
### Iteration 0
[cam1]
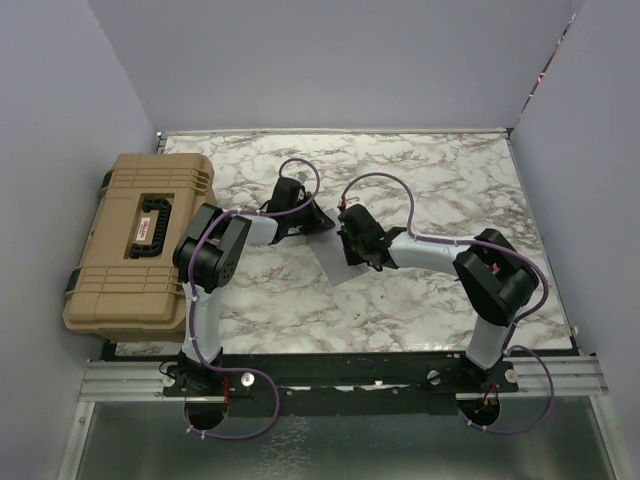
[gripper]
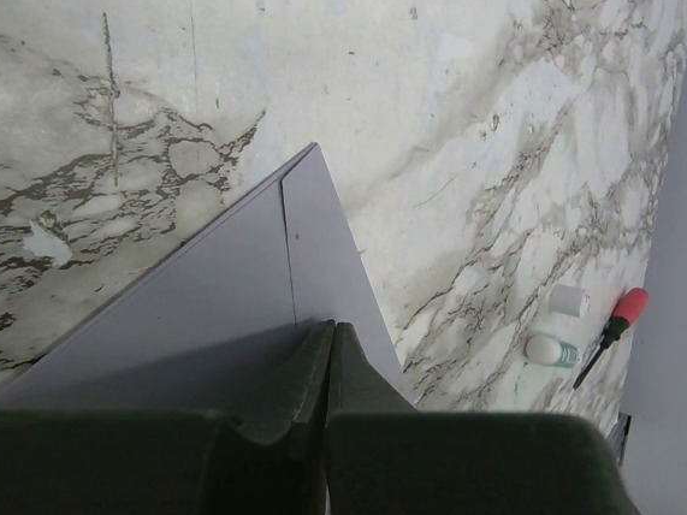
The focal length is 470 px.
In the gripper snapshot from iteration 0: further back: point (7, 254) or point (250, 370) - Point (250, 370).

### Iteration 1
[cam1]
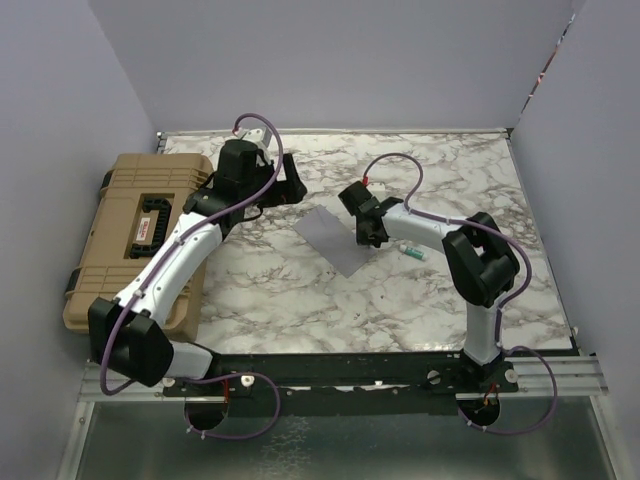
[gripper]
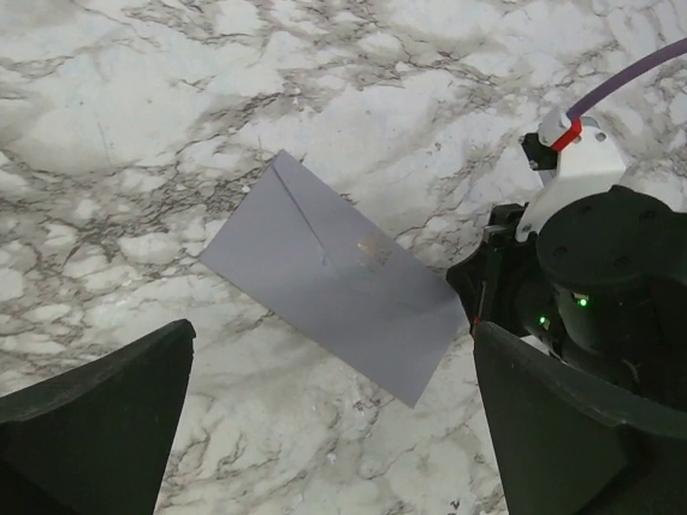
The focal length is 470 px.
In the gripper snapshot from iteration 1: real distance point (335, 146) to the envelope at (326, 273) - 109 mm.
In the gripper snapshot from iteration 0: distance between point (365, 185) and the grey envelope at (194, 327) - 71 mm.
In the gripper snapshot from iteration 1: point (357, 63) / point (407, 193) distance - 122 mm.
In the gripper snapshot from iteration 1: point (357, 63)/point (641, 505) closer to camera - Point (641, 505).
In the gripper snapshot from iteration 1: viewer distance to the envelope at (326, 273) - 386 mm.
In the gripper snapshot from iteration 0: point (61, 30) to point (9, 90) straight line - 15 mm.
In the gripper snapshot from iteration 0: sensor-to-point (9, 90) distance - 82 mm.
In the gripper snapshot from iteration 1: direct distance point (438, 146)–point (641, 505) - 410 mm.
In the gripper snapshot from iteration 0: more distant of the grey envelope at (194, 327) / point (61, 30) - The grey envelope at (194, 327).
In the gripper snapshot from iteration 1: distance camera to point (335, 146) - 403 mm.
